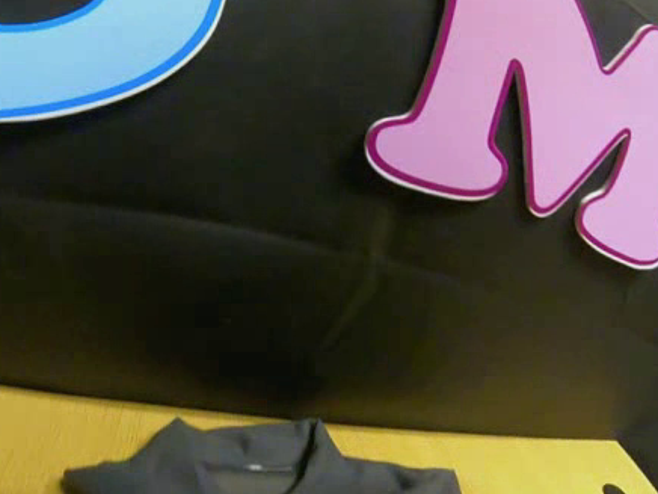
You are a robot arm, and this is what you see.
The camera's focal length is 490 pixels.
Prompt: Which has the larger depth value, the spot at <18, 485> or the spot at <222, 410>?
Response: The spot at <222, 410>.

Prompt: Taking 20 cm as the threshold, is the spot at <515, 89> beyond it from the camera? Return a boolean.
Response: True

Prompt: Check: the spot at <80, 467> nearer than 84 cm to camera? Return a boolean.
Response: True

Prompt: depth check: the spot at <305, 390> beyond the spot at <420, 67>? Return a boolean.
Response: True

